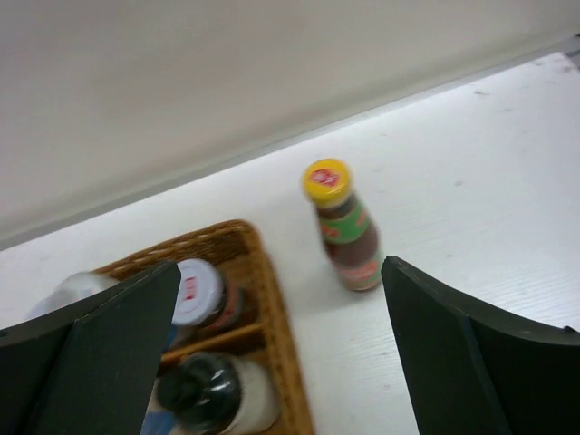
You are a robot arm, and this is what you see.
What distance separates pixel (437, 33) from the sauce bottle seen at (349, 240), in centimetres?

About 31.6 cm.

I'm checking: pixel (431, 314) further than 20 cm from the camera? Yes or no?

no

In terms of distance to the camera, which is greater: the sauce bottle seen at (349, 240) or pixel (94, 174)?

Pixel (94, 174).

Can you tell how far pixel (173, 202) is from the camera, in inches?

Pixel (173, 202) sits about 20.8 in away.

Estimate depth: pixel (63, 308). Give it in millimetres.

It's 94 mm away.

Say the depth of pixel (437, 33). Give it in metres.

Its depth is about 0.428 m.

